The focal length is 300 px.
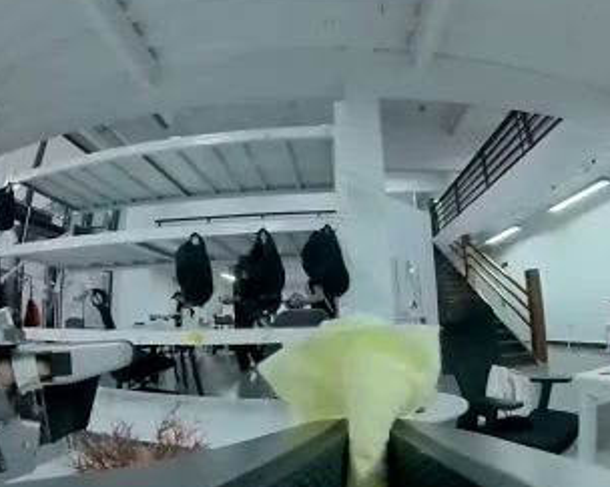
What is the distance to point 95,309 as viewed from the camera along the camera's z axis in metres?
2.564

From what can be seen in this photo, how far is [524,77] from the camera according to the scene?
189.4 centimetres

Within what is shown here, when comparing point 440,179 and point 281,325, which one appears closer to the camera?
point 281,325

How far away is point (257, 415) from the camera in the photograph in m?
1.338

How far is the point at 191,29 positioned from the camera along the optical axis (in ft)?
6.148

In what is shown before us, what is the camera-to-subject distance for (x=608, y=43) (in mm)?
1356

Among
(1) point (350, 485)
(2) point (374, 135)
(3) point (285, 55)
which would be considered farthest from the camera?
(3) point (285, 55)

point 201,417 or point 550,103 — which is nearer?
point 201,417

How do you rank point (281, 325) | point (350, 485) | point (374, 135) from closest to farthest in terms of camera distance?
point (350, 485) < point (281, 325) < point (374, 135)

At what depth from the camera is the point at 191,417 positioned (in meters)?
1.302

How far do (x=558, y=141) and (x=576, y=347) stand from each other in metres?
3.165

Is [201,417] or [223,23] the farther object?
[223,23]

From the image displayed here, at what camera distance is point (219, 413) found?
1.367 meters

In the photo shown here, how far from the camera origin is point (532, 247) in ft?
14.555

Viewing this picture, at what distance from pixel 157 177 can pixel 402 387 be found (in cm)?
189.2

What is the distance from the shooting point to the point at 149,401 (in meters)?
1.503

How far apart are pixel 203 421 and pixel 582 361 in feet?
13.684

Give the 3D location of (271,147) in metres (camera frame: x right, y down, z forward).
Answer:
(-0.165, -0.457, 1.440)

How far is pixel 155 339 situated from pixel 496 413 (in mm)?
1467

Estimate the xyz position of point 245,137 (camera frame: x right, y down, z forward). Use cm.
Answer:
(-27.1, -47.1, 134.4)

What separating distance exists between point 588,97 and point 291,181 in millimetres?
2694

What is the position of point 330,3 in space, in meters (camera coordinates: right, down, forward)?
(0.091, -1.539, 1.678)

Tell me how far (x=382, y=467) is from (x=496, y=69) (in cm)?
277.5
